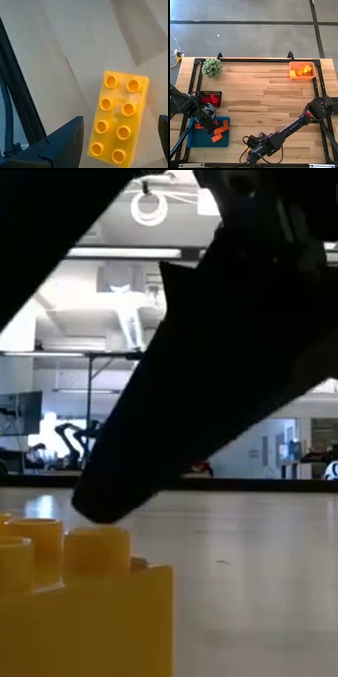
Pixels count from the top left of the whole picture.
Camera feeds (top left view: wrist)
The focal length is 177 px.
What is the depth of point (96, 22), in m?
0.152
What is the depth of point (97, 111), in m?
0.123
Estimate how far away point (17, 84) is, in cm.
17.4
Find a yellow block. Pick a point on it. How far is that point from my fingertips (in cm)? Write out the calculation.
Where the fingertips would meet: at (123, 122), depth ~ 10.9 cm
Yellow block: at (118, 118), depth ~ 11.8 cm
Forward = object depth - fingertip depth = 11.8 - 10.9 = 0.9 cm
Right of the fingertips ~ -0.2 cm
Down from the fingertips ~ -0.1 cm
Distance = sqrt(forward**2 + right**2 + down**2) = sqrt(0.9**2 + (-0.2)**2 + (-0.1)**2) = 0.9 cm
